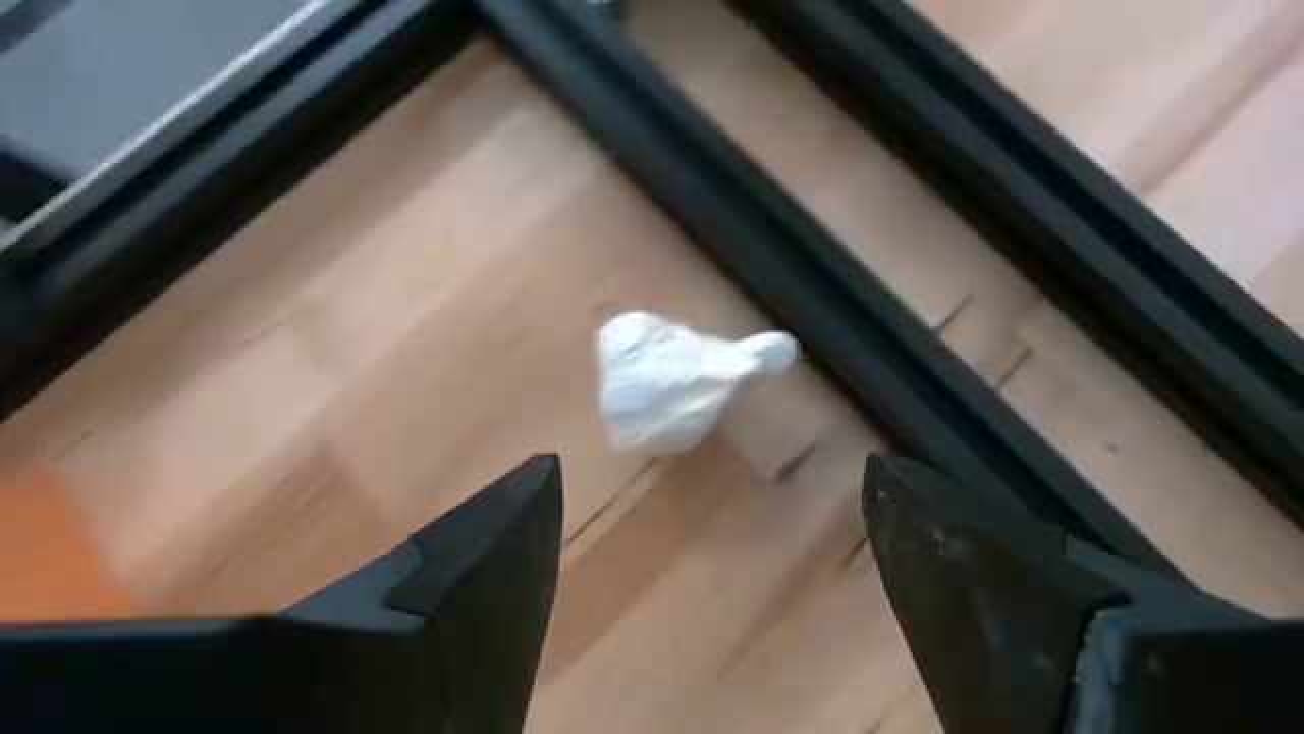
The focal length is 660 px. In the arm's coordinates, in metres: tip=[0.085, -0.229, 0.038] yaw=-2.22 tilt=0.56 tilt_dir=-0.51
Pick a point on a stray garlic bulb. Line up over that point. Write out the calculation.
Stray garlic bulb: pixel (673, 378)
Spot straight below the gripper: (728, 486)
Error right in the image: about -0.012 m
Error up in the image: about 0.022 m
Image right, in the arm's axes = (cos(yaw), sin(yaw)) = (cos(-2.22), sin(-2.22)) = (-0.605, -0.797)
Image up, in the arm's axes = (-sin(yaw), cos(yaw)) = (0.797, -0.605)
Move = error right * image right + error up * image up = -0.012 * (-0.605, -0.797) + 0.022 * (0.797, -0.605) = (0.025, -0.004) m
Goal = tip + move = (0.085, -0.229) + (0.025, -0.004) = (0.110, -0.233) m
Distance to move = sqrt(0.025^2 + (-0.004)^2) = 0.025 m
Lined up already (within 0.02 m)? 0.025 >= 0.02, so no
